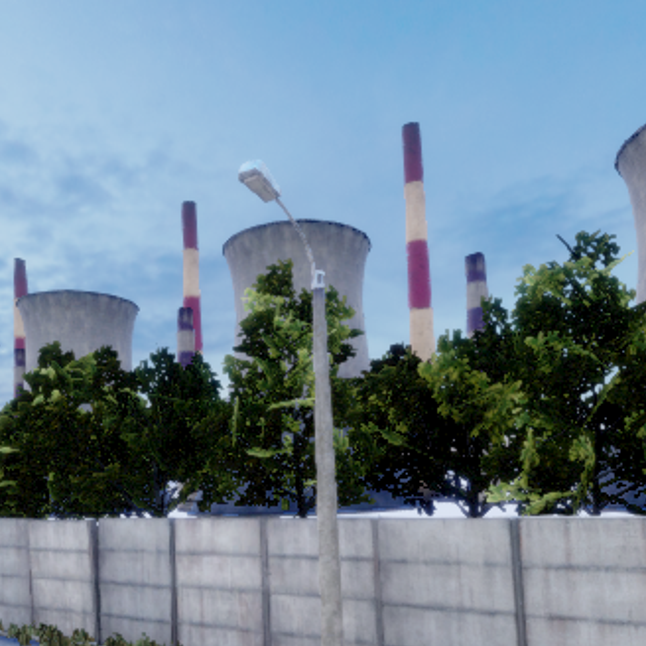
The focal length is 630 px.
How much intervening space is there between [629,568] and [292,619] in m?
7.42

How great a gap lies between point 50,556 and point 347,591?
10.3 metres

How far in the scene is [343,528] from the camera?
1388cm

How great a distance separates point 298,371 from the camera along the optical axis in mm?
17584

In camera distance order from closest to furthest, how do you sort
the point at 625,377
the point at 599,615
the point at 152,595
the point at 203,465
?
the point at 599,615 < the point at 625,377 < the point at 152,595 < the point at 203,465

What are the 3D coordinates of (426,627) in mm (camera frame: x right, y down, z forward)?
(2180, 6460, 12447)

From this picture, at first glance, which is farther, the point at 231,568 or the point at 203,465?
the point at 203,465

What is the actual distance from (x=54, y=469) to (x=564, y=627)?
16.9m

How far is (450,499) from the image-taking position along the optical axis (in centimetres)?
1815

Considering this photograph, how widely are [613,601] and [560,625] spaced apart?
1.06 m

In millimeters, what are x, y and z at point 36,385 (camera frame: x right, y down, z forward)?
(-11410, 2605, 24374)

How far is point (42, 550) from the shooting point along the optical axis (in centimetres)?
1836

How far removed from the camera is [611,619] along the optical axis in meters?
10.9

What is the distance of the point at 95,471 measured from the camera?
20.0m

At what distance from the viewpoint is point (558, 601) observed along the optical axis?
1139 cm

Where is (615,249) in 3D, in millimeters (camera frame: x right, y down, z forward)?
(6972, -1550, 16194)

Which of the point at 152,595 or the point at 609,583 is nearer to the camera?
the point at 609,583

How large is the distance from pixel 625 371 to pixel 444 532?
584 centimetres

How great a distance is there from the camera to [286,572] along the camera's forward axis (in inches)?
565

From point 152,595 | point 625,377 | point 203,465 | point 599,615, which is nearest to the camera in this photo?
point 599,615

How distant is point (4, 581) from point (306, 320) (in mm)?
13256

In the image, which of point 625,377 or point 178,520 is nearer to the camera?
point 625,377

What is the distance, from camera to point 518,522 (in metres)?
12.0
